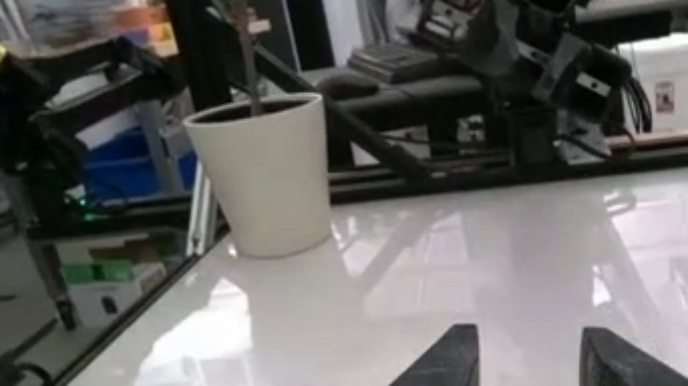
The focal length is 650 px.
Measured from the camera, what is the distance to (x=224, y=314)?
57.9 cm

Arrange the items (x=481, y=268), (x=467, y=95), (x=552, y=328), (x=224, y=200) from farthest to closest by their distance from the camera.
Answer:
(x=467, y=95)
(x=224, y=200)
(x=481, y=268)
(x=552, y=328)

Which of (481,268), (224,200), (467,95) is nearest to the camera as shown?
(481,268)

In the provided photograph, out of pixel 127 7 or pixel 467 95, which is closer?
pixel 467 95

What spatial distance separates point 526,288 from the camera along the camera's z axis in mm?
499

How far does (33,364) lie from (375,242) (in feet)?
1.01

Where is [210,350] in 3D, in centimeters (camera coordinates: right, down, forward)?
(-10.0, 12.3, 52.1)

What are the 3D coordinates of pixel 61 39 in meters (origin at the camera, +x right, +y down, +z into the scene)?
(-0.902, -0.496, 2.378)

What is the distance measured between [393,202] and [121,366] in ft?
1.17

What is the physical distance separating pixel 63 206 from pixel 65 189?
22 mm

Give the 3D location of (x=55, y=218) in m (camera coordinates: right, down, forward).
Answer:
(-0.362, 0.035, 0.916)

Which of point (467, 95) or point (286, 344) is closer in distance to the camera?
point (286, 344)

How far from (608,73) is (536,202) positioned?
16.9 centimetres

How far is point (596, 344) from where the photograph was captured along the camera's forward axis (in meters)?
0.09

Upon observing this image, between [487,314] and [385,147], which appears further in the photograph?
[385,147]

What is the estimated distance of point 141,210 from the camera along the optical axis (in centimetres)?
89.5

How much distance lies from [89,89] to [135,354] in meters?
0.49

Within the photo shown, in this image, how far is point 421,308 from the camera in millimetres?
504

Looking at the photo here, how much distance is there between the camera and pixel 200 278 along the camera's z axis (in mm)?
666

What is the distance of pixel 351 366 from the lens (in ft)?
1.47

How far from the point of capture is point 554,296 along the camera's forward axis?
0.48 metres

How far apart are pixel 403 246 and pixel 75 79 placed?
510 millimetres

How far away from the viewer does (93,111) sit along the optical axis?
2.952 ft
